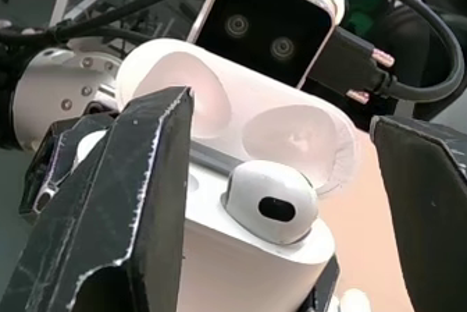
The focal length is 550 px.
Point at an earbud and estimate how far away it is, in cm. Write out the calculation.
Pixel: (271, 198)
Edge pixels: (228, 187), (316, 217)
Size in pixels = sqrt((316 - 228)^2 + (217 - 187)^2) = 93 px
Actual size ≈ 1.9 cm
Distance from the camera = focal length * actual size / size in pixels = 550 * 1.9 / 93 = 11.2 cm
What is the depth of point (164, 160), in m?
0.070
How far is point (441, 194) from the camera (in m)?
0.073
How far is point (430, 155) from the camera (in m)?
0.078
